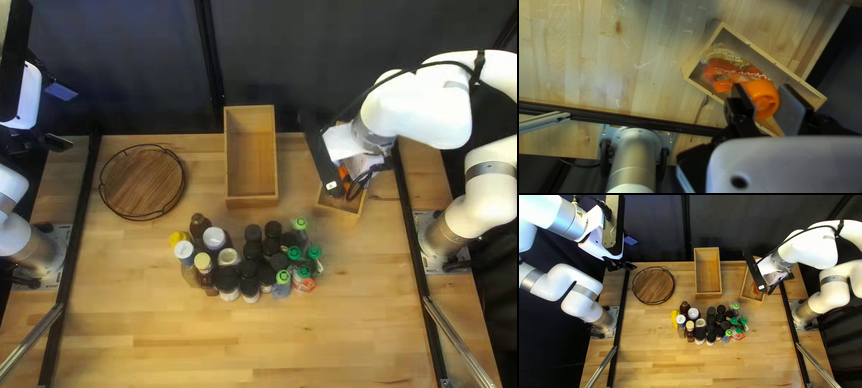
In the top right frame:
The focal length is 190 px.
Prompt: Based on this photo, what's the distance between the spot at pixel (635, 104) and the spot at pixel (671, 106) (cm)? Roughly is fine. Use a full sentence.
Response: The estimated distance from the spot at pixel (671, 106) to the spot at pixel (635, 104) is 9cm.

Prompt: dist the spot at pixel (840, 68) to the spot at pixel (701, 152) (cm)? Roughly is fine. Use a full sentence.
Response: The spot at pixel (701, 152) lies at a distance from the spot at pixel (840, 68) of about 64cm.

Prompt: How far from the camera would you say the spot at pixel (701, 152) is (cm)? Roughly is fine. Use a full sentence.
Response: From the lens, the spot at pixel (701, 152) is about 11cm away.

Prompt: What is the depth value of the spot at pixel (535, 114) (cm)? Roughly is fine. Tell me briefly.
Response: The spot at pixel (535, 114) is at a depth of 40cm.

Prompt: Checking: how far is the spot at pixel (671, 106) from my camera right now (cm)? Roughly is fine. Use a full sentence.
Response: The photo places the spot at pixel (671, 106) at a depth of 46cm.

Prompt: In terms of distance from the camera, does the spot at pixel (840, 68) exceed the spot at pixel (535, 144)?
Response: Yes.

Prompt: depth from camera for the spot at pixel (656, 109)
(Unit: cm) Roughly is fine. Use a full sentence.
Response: Judging by eye, the spot at pixel (656, 109) is 46cm from the camera.

